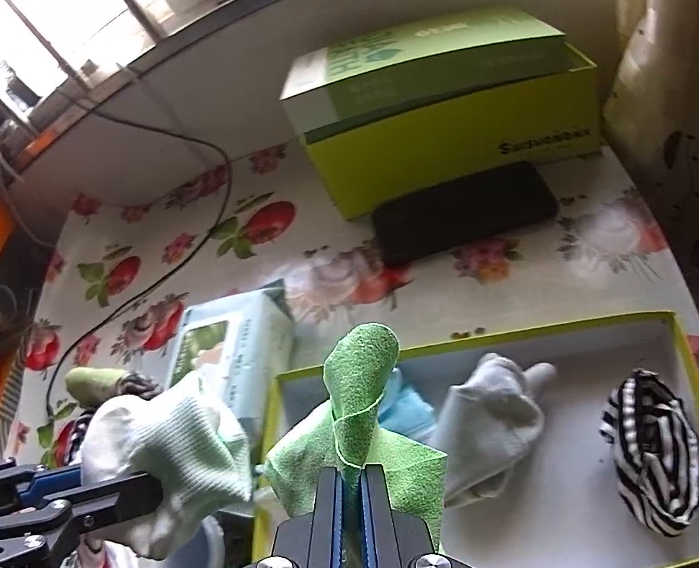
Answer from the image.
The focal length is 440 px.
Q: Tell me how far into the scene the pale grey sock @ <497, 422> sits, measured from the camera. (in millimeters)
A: 220 millimeters
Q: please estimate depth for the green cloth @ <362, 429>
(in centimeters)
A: 11.6 centimeters
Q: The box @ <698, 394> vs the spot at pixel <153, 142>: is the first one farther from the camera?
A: no
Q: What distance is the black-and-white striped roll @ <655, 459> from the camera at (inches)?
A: 7.0 inches
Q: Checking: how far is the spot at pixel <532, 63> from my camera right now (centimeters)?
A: 31.6 centimeters
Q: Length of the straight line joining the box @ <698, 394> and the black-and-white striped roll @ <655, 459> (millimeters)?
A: 54 millimeters
